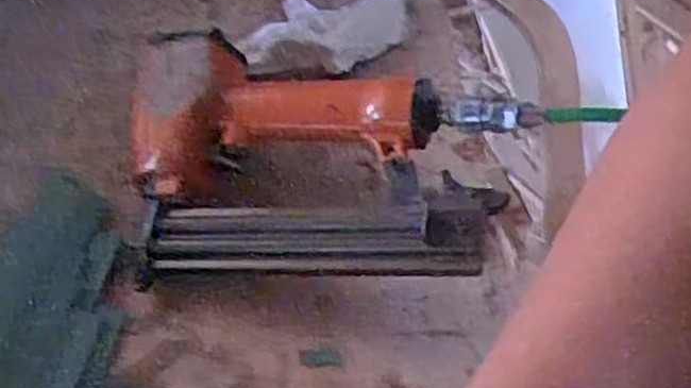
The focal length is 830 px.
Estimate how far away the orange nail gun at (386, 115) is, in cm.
51.9
